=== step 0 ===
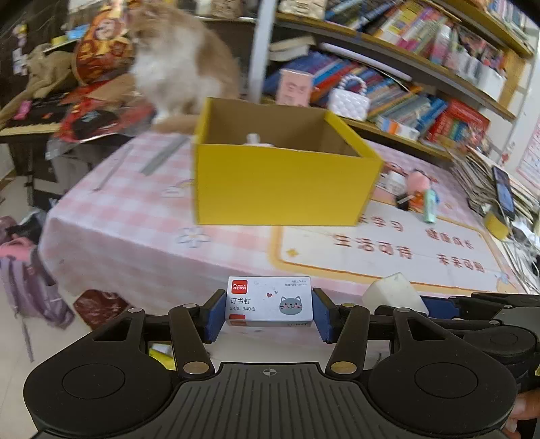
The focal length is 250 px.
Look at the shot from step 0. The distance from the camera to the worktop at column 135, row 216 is 0.32 m.
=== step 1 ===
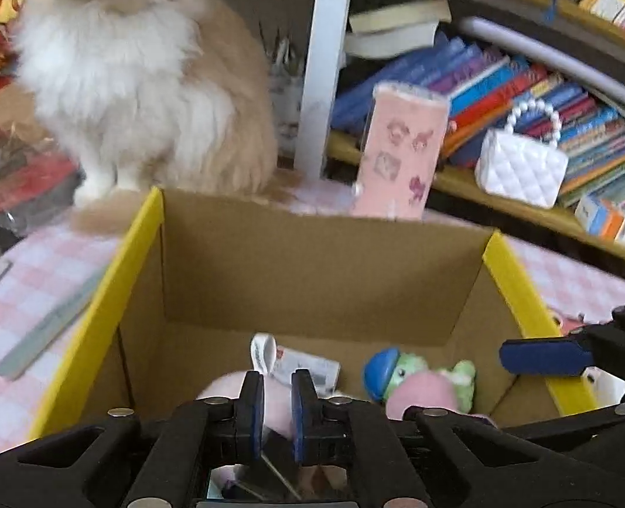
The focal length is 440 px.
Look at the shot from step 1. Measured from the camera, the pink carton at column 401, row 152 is 0.44 m away.
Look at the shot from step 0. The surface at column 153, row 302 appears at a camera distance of 0.37 m.
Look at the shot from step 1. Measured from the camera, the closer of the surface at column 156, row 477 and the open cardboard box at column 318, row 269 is the surface at column 156, row 477.
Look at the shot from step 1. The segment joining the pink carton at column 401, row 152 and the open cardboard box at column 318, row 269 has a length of 0.20 m.
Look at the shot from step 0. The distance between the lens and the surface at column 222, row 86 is 0.53 m.
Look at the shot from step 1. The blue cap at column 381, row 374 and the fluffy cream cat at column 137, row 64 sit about 0.33 m from each other.
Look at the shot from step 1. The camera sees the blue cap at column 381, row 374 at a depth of 0.28 m.
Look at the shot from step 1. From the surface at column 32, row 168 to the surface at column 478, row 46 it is 0.61 m.
